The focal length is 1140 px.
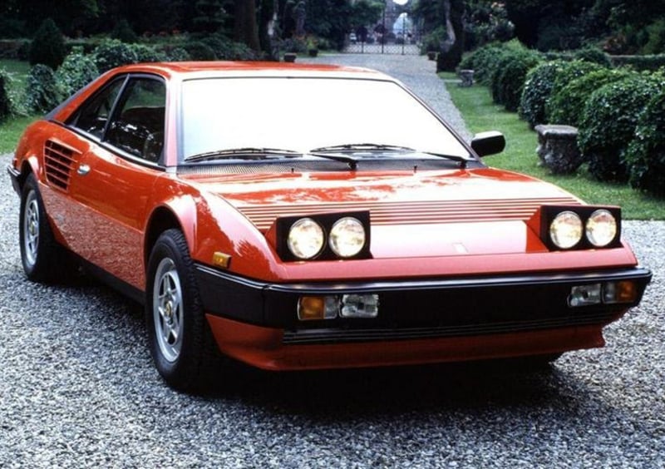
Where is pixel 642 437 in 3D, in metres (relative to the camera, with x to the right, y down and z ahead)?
(1.12, 0.74, 4.15)

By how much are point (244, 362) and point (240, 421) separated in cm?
22

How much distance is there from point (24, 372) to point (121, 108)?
1604 millimetres

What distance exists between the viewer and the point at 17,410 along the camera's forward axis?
4.37 m

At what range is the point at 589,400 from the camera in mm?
4613

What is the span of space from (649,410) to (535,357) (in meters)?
0.59

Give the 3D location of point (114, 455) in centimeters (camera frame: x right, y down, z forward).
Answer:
(-74, 75, 387)

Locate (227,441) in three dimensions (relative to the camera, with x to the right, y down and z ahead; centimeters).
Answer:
(-37, 72, 401)

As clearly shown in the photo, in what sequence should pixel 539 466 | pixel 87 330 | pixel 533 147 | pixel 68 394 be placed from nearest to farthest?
pixel 539 466 → pixel 68 394 → pixel 87 330 → pixel 533 147

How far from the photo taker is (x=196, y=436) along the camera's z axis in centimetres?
405

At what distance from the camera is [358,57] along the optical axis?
5147cm

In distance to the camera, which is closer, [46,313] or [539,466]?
[539,466]

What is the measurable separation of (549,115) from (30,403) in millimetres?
13917

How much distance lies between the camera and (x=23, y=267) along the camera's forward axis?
6938 millimetres

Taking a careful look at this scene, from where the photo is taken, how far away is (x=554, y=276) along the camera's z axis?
13.8 feet

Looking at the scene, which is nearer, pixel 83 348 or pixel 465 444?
pixel 465 444

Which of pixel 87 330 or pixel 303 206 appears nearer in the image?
pixel 303 206

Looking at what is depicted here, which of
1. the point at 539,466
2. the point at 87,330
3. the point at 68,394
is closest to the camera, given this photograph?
the point at 539,466

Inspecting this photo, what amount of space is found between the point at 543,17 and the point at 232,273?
4761 centimetres

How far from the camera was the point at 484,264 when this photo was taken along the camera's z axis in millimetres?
4129

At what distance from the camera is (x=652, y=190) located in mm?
10977

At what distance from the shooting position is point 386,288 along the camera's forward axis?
396 cm

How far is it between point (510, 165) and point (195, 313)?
10428 millimetres
